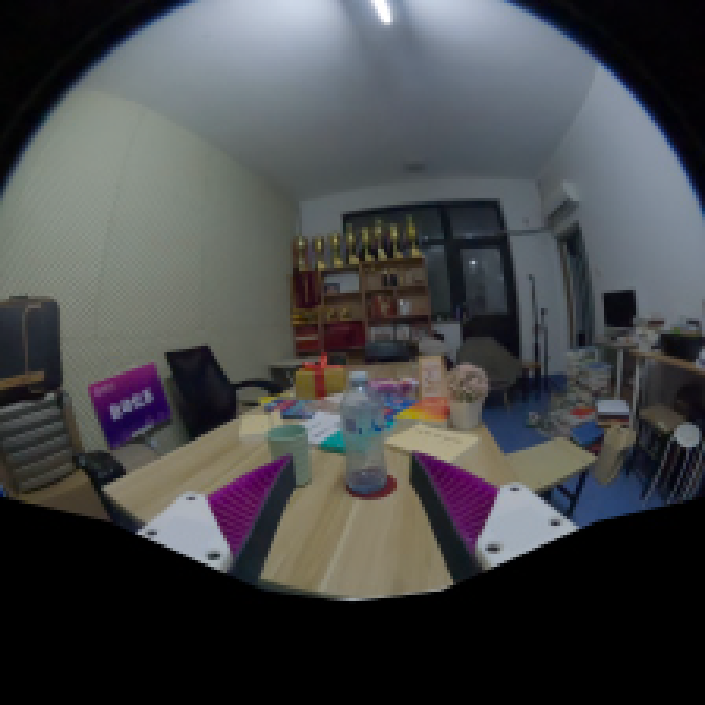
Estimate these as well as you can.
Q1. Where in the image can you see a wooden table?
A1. (x=354, y=542)

